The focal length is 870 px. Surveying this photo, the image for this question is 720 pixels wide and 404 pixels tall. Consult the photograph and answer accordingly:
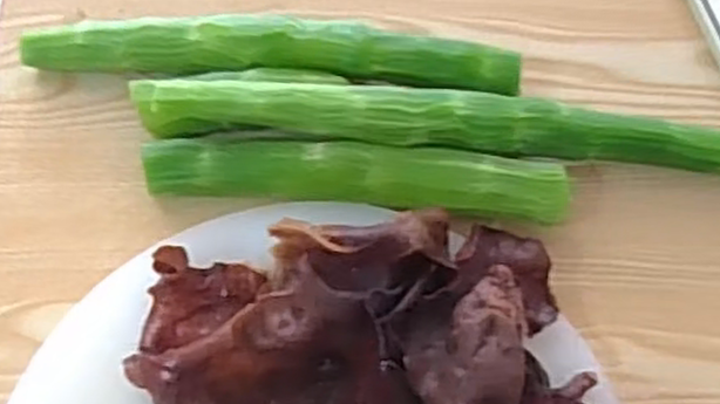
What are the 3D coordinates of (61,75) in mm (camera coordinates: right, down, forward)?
(-205, -87, 598)

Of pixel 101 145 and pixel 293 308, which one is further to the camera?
pixel 101 145

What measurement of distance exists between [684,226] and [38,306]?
1.358 feet

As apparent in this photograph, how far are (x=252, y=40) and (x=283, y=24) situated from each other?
0.023m

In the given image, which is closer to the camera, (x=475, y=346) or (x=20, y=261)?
(x=475, y=346)

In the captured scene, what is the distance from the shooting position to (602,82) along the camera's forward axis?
2.008 ft

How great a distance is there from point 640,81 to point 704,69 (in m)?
0.043

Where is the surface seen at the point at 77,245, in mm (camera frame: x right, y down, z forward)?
(-181, 28, 562)

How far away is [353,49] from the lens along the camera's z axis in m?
0.563

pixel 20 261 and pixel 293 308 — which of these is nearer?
pixel 293 308

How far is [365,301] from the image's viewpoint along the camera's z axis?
476 millimetres

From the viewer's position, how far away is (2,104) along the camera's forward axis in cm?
58.1

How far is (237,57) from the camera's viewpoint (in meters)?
0.565

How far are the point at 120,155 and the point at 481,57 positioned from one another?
245 millimetres

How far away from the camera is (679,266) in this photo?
21.86 inches

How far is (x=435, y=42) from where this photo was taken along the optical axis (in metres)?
0.563

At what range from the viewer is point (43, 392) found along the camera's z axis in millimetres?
505

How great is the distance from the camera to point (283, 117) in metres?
0.529

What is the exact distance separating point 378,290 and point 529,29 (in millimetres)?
241

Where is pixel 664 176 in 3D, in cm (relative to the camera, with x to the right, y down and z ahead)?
(19.9, -1.7, 57.3)

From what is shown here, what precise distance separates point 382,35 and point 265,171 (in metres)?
0.118

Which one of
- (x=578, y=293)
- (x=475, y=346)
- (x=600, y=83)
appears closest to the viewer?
(x=475, y=346)

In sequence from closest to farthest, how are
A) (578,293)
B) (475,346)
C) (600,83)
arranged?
(475,346)
(578,293)
(600,83)
